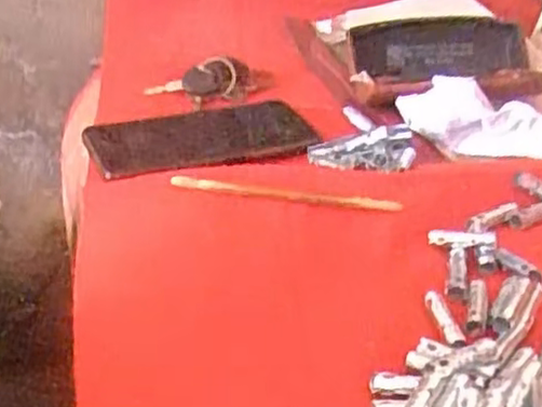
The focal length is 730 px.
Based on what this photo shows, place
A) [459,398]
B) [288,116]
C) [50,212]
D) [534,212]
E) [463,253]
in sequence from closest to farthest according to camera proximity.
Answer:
[459,398], [463,253], [534,212], [288,116], [50,212]

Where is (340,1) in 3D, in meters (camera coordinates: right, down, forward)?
(0.073, -0.213, 0.776)

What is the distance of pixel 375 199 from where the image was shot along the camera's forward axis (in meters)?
0.471

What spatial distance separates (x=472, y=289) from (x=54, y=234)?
1.813 feet

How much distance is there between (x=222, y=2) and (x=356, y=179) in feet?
1.087

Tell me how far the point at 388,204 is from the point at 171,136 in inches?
8.04

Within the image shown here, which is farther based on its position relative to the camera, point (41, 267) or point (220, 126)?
point (41, 267)

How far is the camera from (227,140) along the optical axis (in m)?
0.583

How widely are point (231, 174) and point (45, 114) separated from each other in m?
0.354

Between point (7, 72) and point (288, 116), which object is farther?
point (7, 72)

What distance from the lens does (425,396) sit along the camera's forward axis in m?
0.332

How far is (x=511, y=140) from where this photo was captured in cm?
54.6

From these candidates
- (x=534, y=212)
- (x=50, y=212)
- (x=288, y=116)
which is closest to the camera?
(x=534, y=212)

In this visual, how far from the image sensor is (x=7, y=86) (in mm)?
738

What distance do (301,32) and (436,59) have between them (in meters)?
0.136

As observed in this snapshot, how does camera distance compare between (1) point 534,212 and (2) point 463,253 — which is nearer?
(2) point 463,253

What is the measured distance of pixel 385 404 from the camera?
13.47 inches

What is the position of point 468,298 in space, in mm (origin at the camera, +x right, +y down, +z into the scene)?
(110, 53, 413)

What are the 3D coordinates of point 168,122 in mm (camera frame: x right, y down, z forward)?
(-82, -65, 580)

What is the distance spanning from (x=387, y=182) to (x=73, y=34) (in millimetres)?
402

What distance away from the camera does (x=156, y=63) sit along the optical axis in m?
0.735

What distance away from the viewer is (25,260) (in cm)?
83.9

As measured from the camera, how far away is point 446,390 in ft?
1.108
